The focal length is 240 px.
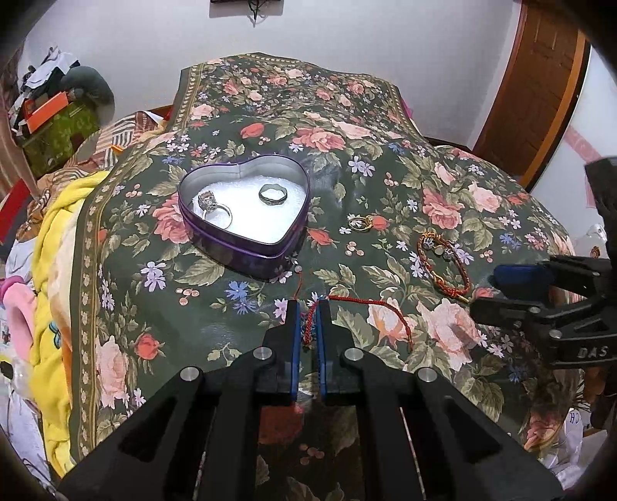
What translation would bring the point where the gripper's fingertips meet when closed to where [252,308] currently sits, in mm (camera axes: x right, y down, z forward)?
(-34, 1, 6)

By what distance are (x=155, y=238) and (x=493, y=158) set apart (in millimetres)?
2370

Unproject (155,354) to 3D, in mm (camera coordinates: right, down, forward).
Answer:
(-90, 62, 106)

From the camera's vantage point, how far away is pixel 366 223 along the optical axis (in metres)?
0.21

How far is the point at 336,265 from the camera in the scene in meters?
0.17

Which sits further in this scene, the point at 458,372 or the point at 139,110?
the point at 139,110

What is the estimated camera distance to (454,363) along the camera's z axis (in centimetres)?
12.7

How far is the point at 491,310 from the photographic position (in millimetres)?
112

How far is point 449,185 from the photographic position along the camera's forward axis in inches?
10.19

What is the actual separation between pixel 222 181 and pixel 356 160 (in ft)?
0.44

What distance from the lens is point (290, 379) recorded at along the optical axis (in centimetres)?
7.0

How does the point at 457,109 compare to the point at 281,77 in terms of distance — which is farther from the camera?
the point at 457,109

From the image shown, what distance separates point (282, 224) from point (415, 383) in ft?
0.38

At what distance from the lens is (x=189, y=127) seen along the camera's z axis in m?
0.25

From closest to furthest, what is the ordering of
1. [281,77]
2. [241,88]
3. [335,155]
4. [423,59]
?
[335,155], [241,88], [281,77], [423,59]

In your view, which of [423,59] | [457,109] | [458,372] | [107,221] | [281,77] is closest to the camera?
[458,372]

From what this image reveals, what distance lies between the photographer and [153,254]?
14.8cm

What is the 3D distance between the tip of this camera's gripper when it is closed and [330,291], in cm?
2.9

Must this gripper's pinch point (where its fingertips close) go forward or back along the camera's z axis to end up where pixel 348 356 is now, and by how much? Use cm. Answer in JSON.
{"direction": "back", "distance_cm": 5.4}

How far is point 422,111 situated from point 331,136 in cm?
183.3

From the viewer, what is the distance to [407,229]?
0.21 m

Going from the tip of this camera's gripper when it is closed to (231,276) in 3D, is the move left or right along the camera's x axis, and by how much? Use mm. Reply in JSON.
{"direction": "left", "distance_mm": 52}

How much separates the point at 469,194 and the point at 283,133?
0.764ft

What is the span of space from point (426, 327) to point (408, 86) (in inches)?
72.64

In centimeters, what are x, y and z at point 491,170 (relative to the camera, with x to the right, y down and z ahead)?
(26.9, -11.5, 26.2)

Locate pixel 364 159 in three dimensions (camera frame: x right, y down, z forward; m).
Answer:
(0.057, -0.093, 0.231)

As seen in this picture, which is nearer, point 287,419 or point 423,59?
point 287,419
